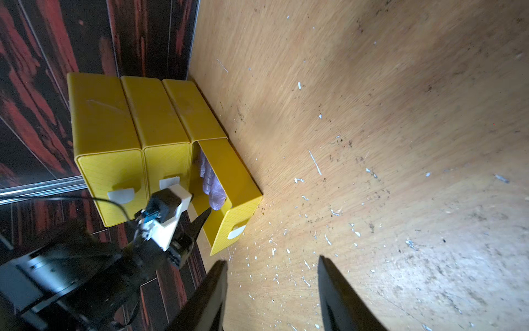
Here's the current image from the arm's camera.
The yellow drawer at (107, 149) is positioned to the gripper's left.
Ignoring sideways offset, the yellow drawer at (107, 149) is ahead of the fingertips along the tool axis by 18 cm.
